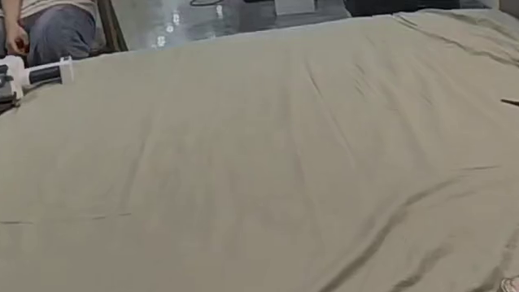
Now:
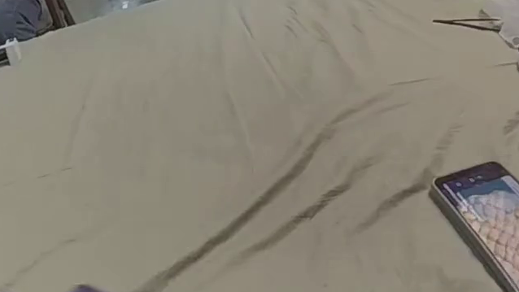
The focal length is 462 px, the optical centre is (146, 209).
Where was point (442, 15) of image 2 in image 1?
[510, 94]
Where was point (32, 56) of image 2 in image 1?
[86, 78]
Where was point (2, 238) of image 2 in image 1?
[53, 282]
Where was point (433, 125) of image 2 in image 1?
[502, 220]
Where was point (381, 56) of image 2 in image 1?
[451, 135]
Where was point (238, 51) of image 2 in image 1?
[305, 108]
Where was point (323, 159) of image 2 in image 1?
[394, 245]
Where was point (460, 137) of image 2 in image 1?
out of view
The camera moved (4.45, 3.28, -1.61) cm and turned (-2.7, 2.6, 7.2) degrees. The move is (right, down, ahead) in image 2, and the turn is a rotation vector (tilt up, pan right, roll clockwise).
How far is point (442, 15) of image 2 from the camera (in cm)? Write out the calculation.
Match in image 1: (510, 94)
Lens distortion: too large to triangulate
Depth ≈ 57.7 cm
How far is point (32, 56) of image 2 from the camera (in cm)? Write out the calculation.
Match in image 1: (86, 78)
Lens distortion: too large to triangulate
Depth ≈ 104.3 cm
